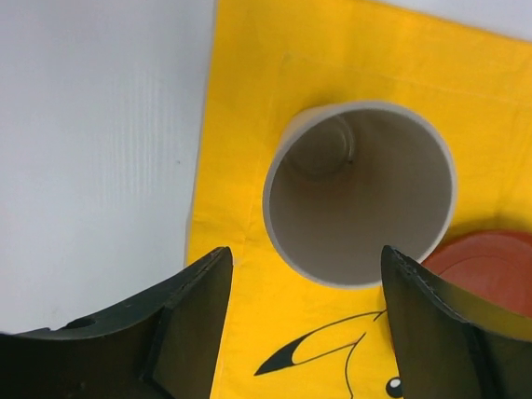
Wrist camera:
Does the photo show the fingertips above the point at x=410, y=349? yes
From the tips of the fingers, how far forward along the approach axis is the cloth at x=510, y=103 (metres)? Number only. 0.16
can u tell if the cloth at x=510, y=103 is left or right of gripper right
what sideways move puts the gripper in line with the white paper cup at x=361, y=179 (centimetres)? right: 4
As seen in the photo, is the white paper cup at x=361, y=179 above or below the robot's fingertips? above
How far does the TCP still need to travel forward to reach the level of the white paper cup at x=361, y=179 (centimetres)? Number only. 10
